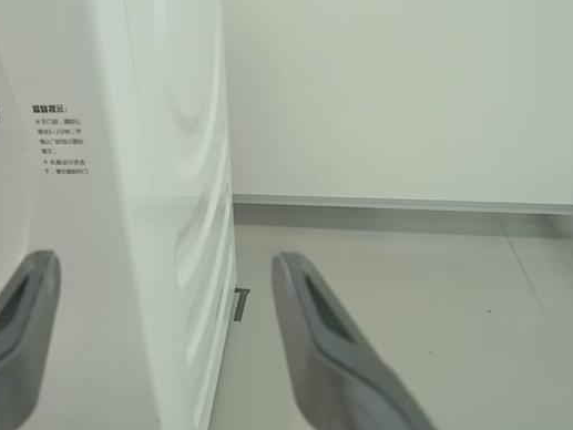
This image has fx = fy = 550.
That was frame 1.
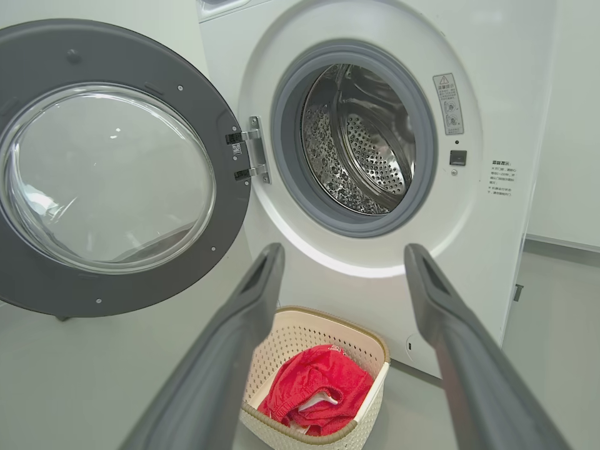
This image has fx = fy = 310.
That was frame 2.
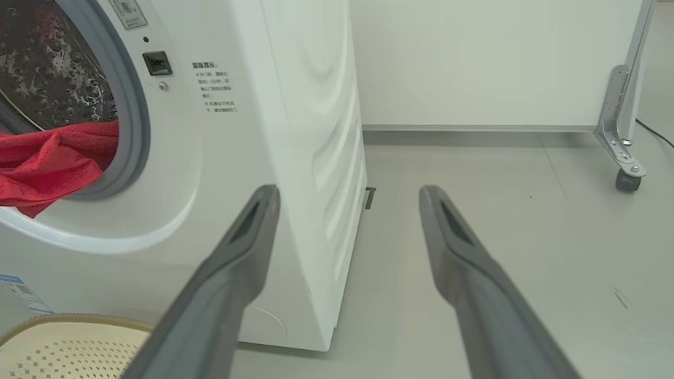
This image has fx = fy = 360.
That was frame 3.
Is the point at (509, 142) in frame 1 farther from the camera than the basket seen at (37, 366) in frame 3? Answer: Yes
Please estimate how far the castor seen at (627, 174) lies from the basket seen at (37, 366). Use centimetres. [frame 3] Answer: 109.1 centimeters
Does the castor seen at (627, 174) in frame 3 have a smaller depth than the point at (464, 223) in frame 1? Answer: Yes
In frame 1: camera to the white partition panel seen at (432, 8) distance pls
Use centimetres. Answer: 82.6 centimeters
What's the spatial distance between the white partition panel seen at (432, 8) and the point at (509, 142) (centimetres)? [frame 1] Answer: 24.6 centimeters
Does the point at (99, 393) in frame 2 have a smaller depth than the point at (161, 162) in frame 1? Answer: No
